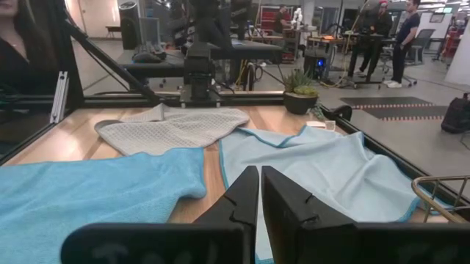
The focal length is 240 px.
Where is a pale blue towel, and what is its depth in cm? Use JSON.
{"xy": [355, 179], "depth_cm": 41.1}
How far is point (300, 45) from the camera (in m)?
4.168
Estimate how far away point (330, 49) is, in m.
4.243
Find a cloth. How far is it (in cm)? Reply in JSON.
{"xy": [192, 127], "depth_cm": 57.2}
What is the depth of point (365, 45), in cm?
436.2
